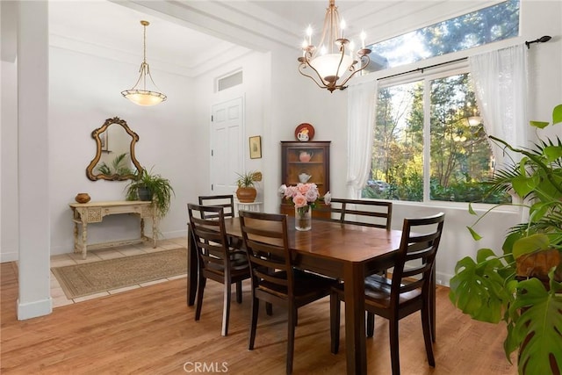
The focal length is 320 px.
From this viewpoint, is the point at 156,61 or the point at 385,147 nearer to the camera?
the point at 385,147

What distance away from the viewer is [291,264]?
1.98m

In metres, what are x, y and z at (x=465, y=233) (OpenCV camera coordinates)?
(1.93, 0.48, 3.34)

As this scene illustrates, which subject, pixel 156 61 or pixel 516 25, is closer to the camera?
pixel 516 25

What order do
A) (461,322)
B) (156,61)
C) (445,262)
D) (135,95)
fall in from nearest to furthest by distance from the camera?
(461,322) → (445,262) → (135,95) → (156,61)

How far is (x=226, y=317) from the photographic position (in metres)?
2.40

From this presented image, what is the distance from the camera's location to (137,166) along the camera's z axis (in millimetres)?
5414

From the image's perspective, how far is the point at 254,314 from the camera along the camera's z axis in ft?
7.16

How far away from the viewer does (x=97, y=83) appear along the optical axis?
16.5 ft

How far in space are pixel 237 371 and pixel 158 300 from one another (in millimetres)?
1436

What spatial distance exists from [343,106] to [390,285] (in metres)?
2.82

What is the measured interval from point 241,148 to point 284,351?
3.50 metres

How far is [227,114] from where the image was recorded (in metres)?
5.44

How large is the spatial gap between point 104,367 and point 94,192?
3.69m

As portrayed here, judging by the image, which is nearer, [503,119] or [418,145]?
[503,119]

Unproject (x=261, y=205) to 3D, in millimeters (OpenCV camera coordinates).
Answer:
(-287, 255, 4641)

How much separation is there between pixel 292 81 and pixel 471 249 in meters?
3.16

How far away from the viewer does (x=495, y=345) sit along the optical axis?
88.1 inches

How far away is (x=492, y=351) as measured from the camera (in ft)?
7.09

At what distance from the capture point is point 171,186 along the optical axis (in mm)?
5902

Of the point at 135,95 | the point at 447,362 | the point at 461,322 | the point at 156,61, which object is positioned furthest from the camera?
the point at 156,61

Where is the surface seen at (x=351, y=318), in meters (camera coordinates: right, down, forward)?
(0.38, 0.70, 1.70)

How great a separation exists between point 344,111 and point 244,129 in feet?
5.34
